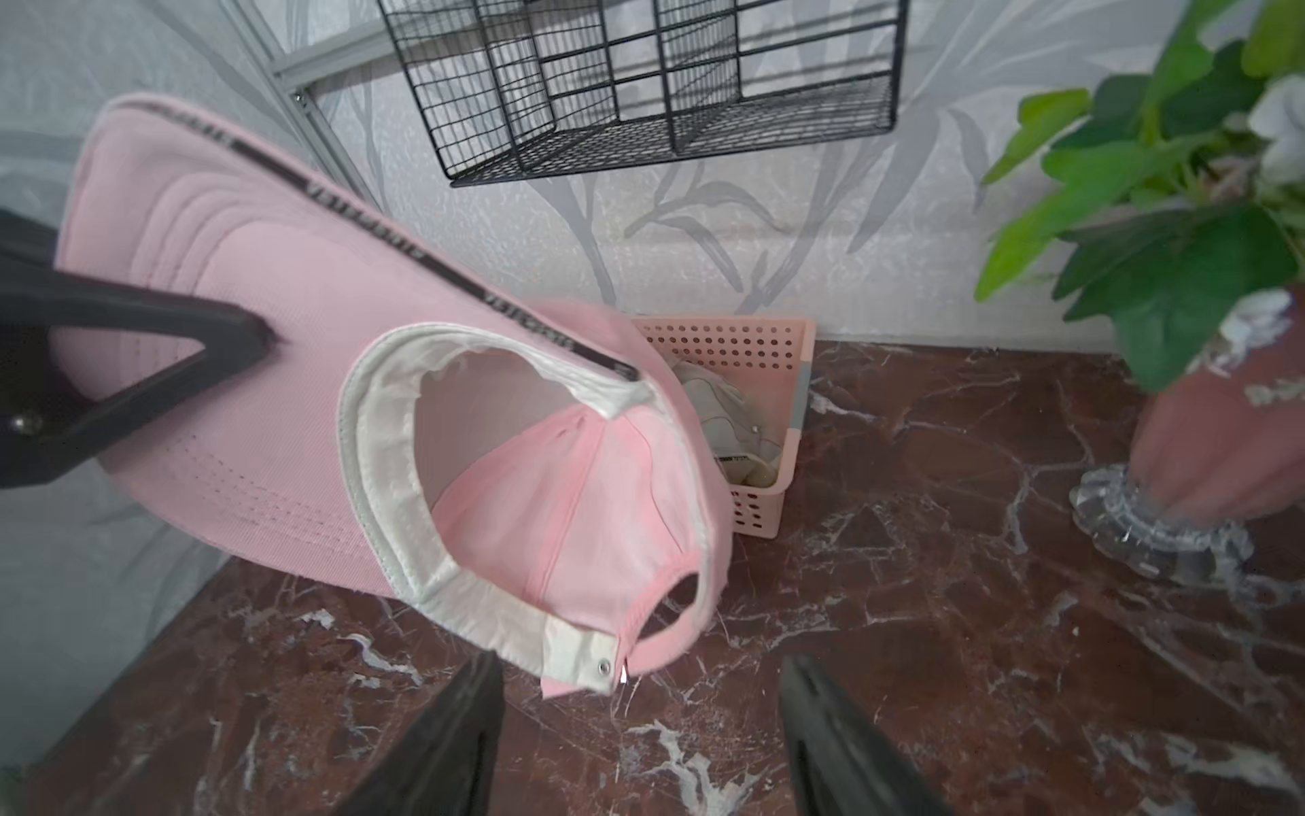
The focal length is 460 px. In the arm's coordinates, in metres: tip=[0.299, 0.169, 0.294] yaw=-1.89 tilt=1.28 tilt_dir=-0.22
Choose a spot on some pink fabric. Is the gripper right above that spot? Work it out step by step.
Pink fabric: pixel (564, 505)
Where the gripper would land: below the picture
Error right in the picture: about -0.069 m
Error up in the picture: about 0.105 m
Picture right, in the arm's axes = (cos(yaw), sin(yaw)) = (cos(-1.89), sin(-1.89)) = (-0.314, -0.949)
Picture up, in the arm's axes = (-sin(yaw), cos(yaw)) = (0.949, -0.314)
Move = error right * picture right + error up * picture up = -0.069 * (-0.314, -0.949) + 0.105 * (0.949, -0.314) = (0.121, 0.033) m
New position = tip + move = (0.299, 0.169) + (0.121, 0.033) = (0.420, 0.202) m
Distance to move = sqrt(0.121^2 + 0.033^2) = 0.125 m
Lined up (within 0.02 m)? 0.125 >= 0.02, so no
